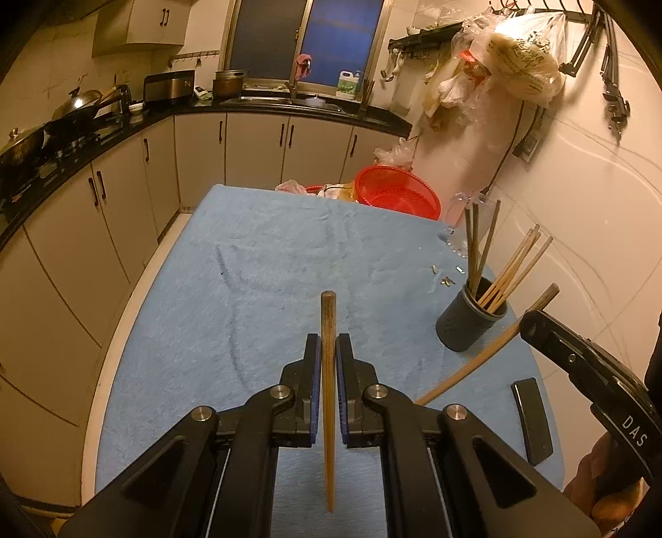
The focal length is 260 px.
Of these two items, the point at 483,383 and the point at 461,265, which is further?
the point at 461,265

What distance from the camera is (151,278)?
116.7 cm

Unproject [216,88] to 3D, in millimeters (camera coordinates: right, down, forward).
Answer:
(-774, -1287, 1270)

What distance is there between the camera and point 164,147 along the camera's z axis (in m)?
1.103

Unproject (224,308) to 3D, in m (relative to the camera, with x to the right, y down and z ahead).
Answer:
(-0.144, 0.046, 0.330)

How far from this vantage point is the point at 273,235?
46.4 centimetres

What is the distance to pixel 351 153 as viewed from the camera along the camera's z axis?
1.392 m

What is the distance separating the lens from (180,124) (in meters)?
1.136

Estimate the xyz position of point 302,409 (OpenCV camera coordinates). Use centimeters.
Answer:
(-0.8, 4.3, 7.4)

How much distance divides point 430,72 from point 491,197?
0.793 metres

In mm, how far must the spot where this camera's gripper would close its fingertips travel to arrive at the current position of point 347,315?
242

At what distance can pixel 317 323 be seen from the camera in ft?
1.143

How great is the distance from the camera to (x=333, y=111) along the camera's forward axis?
1268mm

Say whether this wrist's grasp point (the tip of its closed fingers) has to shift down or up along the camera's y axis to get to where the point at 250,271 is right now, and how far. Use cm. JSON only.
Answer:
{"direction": "up", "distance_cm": 4.1}

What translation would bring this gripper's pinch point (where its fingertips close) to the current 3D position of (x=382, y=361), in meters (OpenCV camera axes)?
(0.073, 0.081, 0.195)

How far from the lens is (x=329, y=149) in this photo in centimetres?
137.2

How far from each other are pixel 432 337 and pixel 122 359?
45.0cm

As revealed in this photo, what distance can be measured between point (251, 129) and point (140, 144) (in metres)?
0.640

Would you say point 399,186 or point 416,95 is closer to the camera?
point 399,186

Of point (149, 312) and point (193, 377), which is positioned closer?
point (193, 377)

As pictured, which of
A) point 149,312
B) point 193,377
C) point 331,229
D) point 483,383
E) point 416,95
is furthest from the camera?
point 416,95

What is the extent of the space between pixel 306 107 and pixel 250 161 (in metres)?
0.467

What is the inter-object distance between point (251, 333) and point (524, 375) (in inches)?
18.76

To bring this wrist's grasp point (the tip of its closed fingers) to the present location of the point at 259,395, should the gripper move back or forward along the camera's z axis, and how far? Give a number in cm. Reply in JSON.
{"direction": "back", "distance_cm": 5.3}

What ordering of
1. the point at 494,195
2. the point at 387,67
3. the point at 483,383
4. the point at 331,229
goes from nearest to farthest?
1. the point at 483,383
2. the point at 331,229
3. the point at 494,195
4. the point at 387,67

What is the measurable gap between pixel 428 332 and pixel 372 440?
345 millimetres

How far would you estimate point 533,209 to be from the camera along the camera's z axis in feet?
1.667
